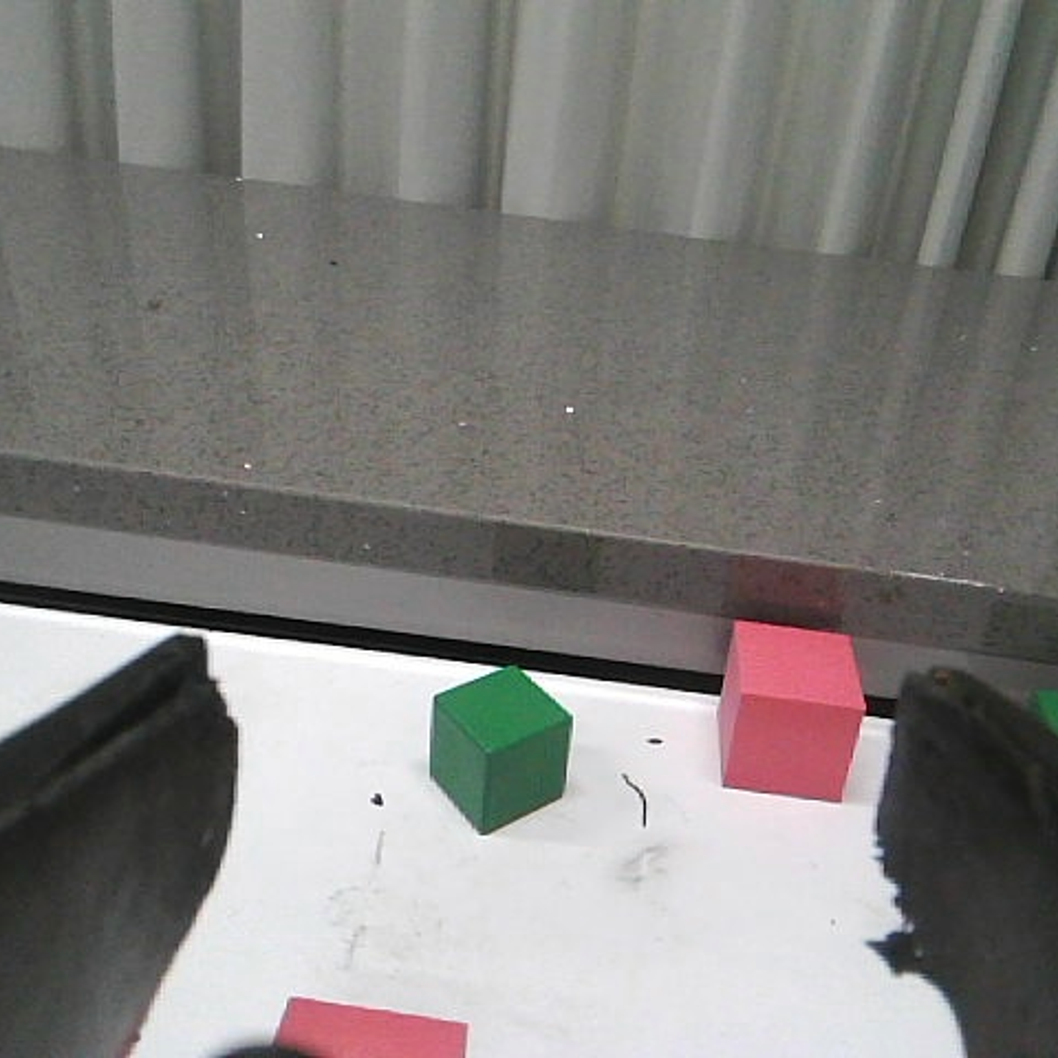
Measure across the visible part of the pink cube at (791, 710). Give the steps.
Physical span ≈ 8.0 cm
Endpoints: (780, 791), (802, 632)
Span in the image = √((802 − 780)² + (791 − 632)²) = 161 px
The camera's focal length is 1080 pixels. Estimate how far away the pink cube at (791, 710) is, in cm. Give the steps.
Depth = focal length × physical span / span in the image = 1080 × 8.0 / 161 = 53.7 cm
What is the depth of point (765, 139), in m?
1.09
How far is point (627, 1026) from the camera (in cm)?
42.3
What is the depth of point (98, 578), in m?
0.62
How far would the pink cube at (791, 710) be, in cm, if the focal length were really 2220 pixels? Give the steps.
Depth = focal length × physical span / span in the image = 2220 × 8.0 / 161 = 110.3 cm
